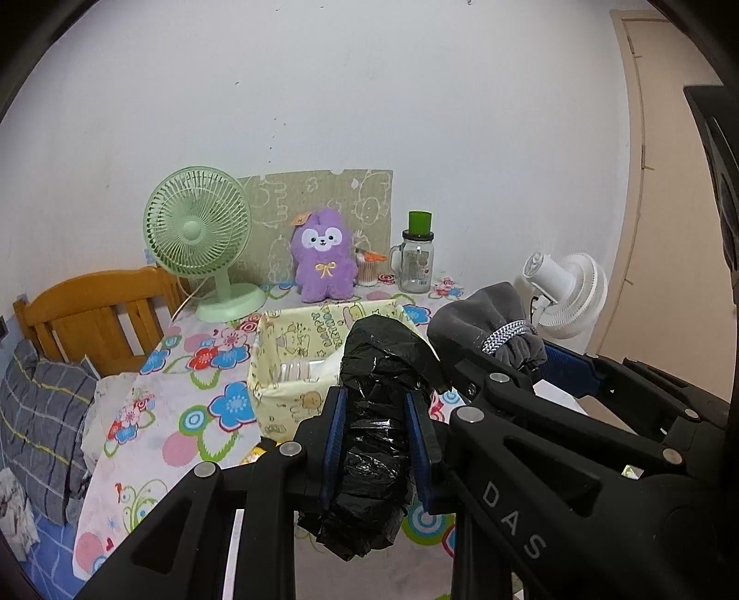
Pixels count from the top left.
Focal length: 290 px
1. depth of the yellow cartoon-print box
Use cm. Just the number.
39.1
2. For a 30 cm opening, is the purple plush toy narrow enough?
Yes
3. Please tell me whether the purple plush toy or the green desk fan is farther from the camera.
purple plush toy
4. What's the straight distance from the purple plush toy @ [322, 242] over to the green desk fan @ [196, 215] (cm)? Just the number.
28.2
